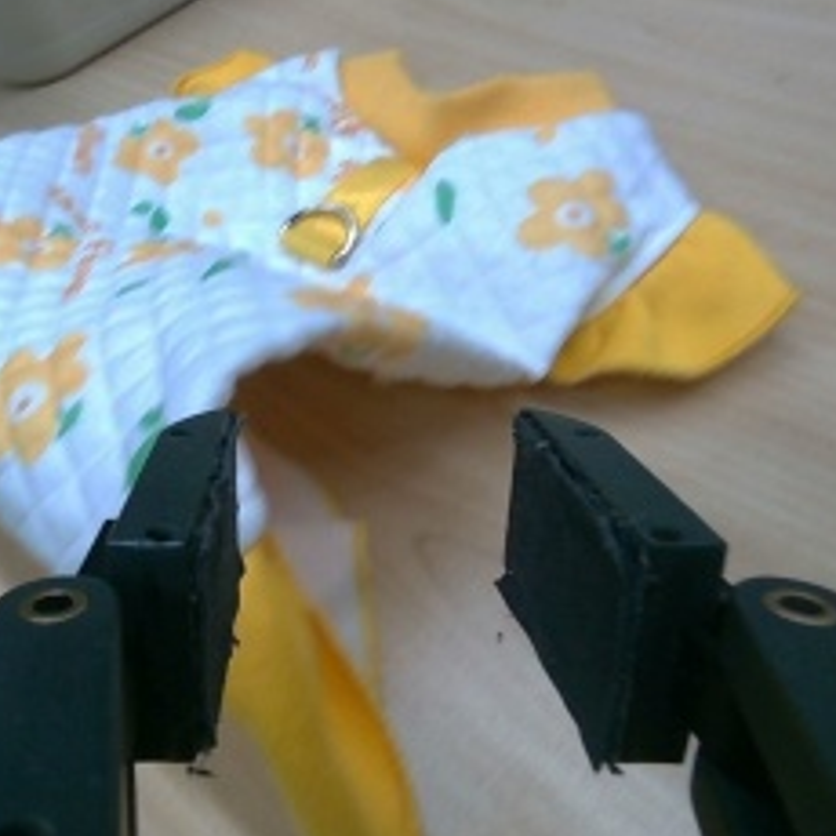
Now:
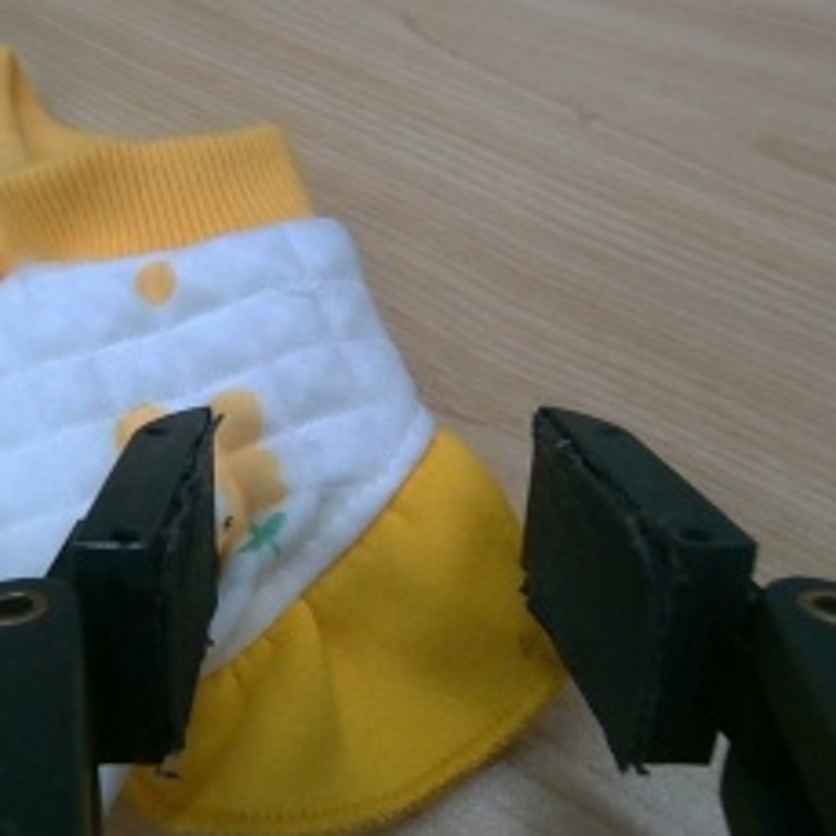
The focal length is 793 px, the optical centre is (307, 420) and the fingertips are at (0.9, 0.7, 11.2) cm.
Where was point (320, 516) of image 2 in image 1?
[642, 242]
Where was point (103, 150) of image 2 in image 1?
[504, 82]
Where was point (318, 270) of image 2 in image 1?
[631, 136]
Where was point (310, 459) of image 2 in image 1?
[636, 215]
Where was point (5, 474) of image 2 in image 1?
[474, 223]
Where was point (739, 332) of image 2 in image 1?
out of view
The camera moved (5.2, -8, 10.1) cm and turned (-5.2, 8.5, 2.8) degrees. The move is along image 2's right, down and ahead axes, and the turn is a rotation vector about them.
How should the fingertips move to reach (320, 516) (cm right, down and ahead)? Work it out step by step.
Same point in image 1: (642, 242)
Lens distortion: small
With the camera's turn undone = (642, 242) rotated by (5.2, -8.5, -2.8) degrees = (507, 162)
Disparity in y = 162 - 516 = -354 px
Pixels from centre = 162 - 420 = -258 px
Depth = (focal length * move down - pixels from centre * move ahead) / disparity = (793 * (-8) - (-258) * 10.1) / (-354) = (-6344 - (-2605.8)) / (-354) = -3738.2 / (-354) = 10.6 cm
Right of the camera = (x - centre x) * depth / focal length = (320 - 307) * 10.6 / 793 = 0.2 cm
Down from the camera = (y - centre y) * depth / focal length = (516 - 420) * 10.6 / 793 = 1.3 cm
From the fingertips = (right, down, depth) - fingertips = (0.2, 1.3, 10.6) - (0.9, 0.7, 11.2) = (-0.7, 0.6, -0.6) cm
Is that point where the fingertips would close? yes
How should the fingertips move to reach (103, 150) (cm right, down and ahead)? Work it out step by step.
Same point in image 1: (504, 82)
Lens distortion: small
With the camera's turn undone = (504, 82) rotated by (5.2, -8.5, -2.8) degrees = (370, -4)
Disparity in x = 370 - 103 = 267 px
Pixels from centre = 370 - 307 = 63 px
Depth = (focal length * move right - pixels from centre * move ahead) / disparity = (793 * 5.2 - 63 * 10.1) / 267 = (4123.6 - 636.3) / 267 = 3487.3 / 267 = 13.1 cm
Right of the camera = (x - centre x) * depth / focal length = (103 - 307) * 13.1 / 793 = -3.4 cm
Down from the camera = (y - centre y) * depth / focal length = (150 - 420) * 13.1 / 793 = -4.5 cm
From the fingertips = (right, down, depth) - fingertips = (-3.4, -4.5, 13.1) - (0.9, 0.7, 11.2) = (-4.3, -5.2, 1.9) cm
Is that point where the fingertips would close? no
